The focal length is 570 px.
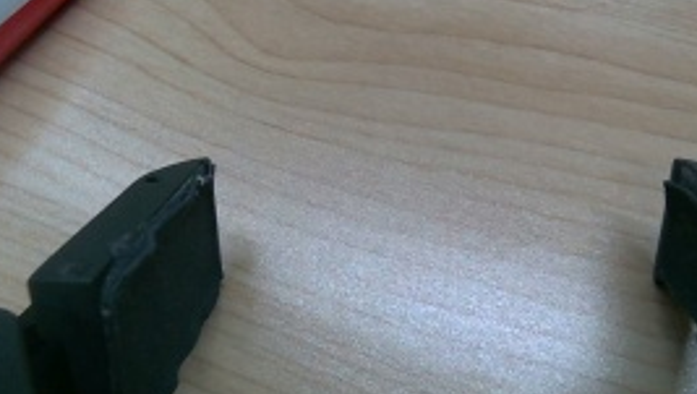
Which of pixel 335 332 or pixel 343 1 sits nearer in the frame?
pixel 335 332

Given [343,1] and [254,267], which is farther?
[343,1]

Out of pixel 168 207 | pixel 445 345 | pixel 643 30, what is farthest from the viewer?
pixel 643 30

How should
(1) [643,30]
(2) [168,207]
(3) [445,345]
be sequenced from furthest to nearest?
(1) [643,30]
(3) [445,345]
(2) [168,207]

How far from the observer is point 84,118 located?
0.407 feet

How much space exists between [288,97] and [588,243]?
0.068 m

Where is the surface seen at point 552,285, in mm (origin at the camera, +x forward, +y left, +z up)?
(102, -37, -16)

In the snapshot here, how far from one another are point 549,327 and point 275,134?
0.065m

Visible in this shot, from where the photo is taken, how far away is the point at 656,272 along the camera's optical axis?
3.89 inches

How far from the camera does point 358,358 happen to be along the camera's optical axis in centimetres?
9.9

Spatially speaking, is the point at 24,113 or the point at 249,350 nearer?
the point at 249,350

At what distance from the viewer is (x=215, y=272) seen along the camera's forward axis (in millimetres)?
98

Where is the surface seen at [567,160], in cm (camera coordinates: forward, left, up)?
(11.2, -4.4, 0.7)

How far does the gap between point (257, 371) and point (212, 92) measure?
0.060 meters

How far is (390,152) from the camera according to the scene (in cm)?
11.5

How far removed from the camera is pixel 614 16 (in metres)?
0.126

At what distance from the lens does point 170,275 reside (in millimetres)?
74

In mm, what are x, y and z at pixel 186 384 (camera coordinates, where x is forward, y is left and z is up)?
(100, 27, -31)

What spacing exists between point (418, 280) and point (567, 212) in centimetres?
3.2

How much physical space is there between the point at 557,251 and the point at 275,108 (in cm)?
6.4

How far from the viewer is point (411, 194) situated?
11.1 cm

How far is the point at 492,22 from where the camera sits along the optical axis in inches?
5.03
